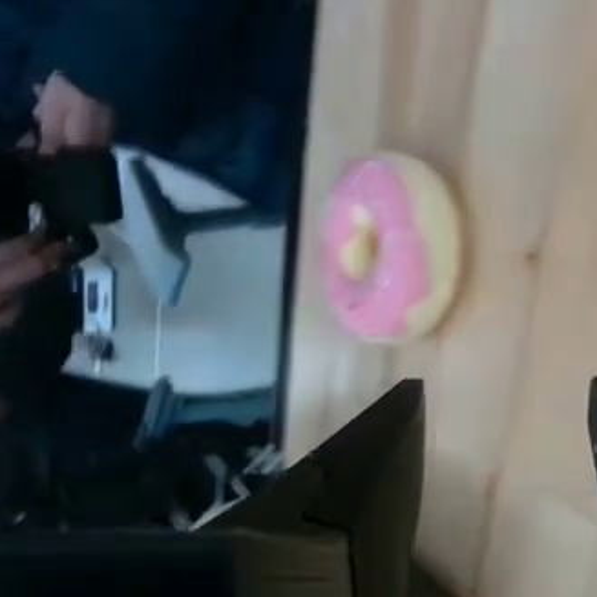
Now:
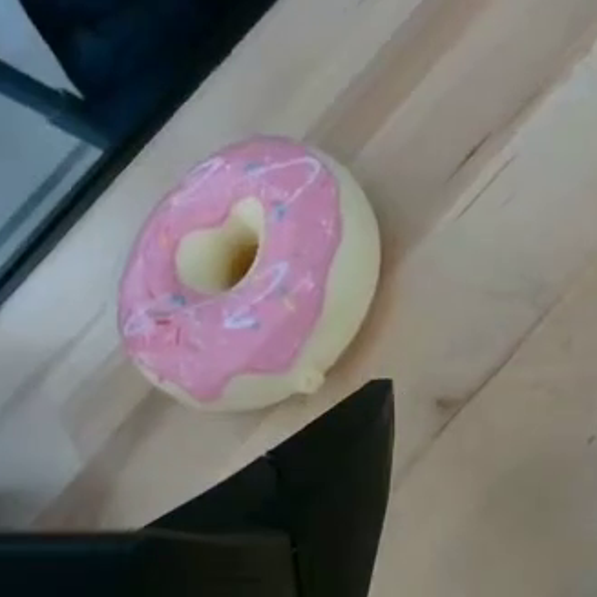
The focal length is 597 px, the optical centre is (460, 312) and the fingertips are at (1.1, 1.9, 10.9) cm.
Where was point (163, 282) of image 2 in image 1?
[344, 283]
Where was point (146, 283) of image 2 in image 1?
[337, 287]
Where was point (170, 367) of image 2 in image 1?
[372, 328]
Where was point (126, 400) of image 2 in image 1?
[377, 354]
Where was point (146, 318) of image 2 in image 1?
[347, 310]
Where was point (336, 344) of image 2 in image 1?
[450, 263]
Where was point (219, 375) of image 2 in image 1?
[396, 317]
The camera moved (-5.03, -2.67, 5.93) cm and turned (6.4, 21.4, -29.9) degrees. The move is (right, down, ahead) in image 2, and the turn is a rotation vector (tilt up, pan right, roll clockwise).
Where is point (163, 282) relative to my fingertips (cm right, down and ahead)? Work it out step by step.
Same point in image 1: (344, 283)
Lens distortion: small
With the camera's turn undone = (344, 283) rotated by (-6.4, -21.4, 29.9) degrees = (113, 223)
Parallax in y = 223 − 282 = -59 px
Pixels from centre = 223 − 312 = -89 px
Depth = (focal length × move down − pixels from centre × move ahead) ÷ parallax = (597 × (-2.67) − (-89) × 5.93) ÷ (-59) = (-1593.99 − (-527.77)) ÷ (-59) = -1066.22 ÷ (-59) = 18.1 cm
Right of the camera = (x − centre x) × depth ÷ focal length = (163 − 460) × 18.1 ÷ 597 = -9.0 cm
Down from the camera = (y − centre y) × depth ÷ focal length = (282 − 312) × 18.1 ÷ 597 = -0.9 cm
Offset = (right, down, depth) − fingertips = (-9.0, -0.9, 18.1) − (1.1, 1.9, 10.9) = (-10.1, -2.8, 7.2) cm
Between the fingers? no
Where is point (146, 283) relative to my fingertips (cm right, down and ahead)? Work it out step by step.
Same point in image 1: (337, 287)
Lens distortion: small
With the camera's turn undone = (337, 287) rotated by (-6.4, -21.4, 29.9) degrees = (102, 222)
Parallax in y = 222 − 283 = -61 px
Pixels from centre = 222 − 312 = -90 px
Depth = (focal length × move down − pixels from centre × move ahead) ÷ parallax = (597 × (-2.67) − (-90) × 5.93) ÷ (-61) = (-1593.99 − (-533.7)) ÷ (-61) = -1060.29 ÷ (-61) = 17.4 cm
Right of the camera = (x − centre x) × depth ÷ focal length = (146 − 460) × 17.4 ÷ 597 = -9.2 cm
Down from the camera = (y − centre y) × depth ÷ focal length = (283 − 312) × 17.4 ÷ 597 = -0.8 cm
Offset = (right, down, depth) − fingertips = (-9.2, -0.8, 17.4) − (1.1, 1.9, 10.9) = (-10.3, -2.7, 6.5) cm
Between the fingers? no
